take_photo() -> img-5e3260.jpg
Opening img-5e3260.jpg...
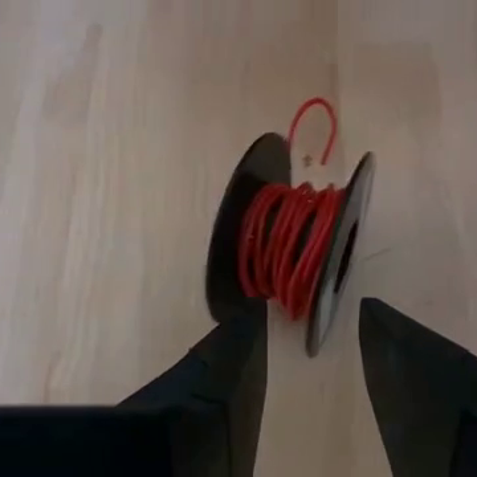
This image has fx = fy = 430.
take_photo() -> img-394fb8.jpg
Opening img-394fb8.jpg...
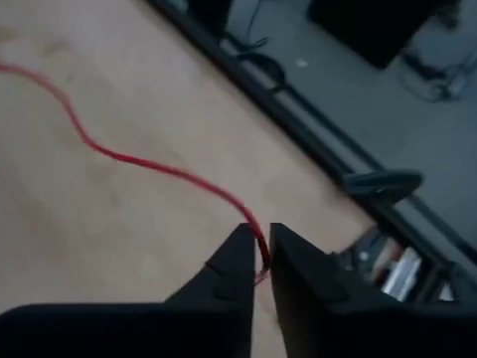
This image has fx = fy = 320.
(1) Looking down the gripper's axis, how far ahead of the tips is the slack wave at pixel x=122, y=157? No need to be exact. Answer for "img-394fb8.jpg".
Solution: roughly 21 cm
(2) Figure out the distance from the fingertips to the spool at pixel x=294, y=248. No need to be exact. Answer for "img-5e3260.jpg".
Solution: roughly 3 cm
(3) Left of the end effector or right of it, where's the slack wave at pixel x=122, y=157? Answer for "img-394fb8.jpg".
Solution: left
